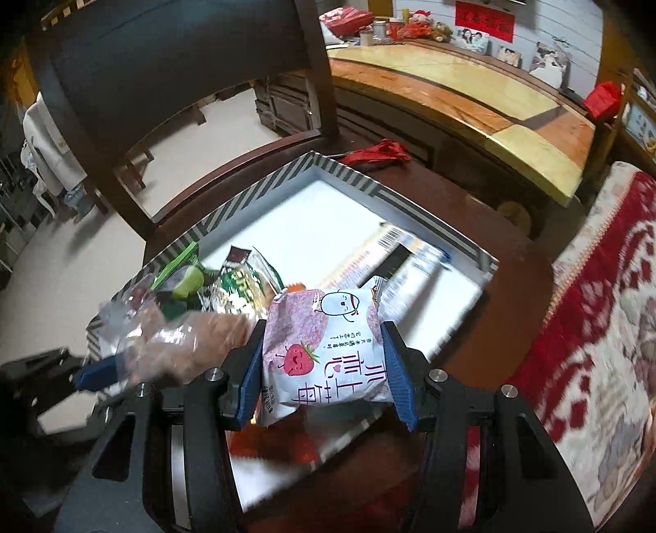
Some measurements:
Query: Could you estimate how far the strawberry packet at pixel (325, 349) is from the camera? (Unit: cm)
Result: 10.2 cm from the camera.
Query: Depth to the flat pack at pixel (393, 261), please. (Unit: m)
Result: It's about 0.179 m away.
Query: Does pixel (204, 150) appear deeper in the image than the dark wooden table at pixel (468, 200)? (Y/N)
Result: Y.
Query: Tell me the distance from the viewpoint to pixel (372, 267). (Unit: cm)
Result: 17.4 cm.
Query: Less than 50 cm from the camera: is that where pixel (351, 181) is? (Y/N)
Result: Y.
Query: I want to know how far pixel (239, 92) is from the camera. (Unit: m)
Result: 1.849 m.
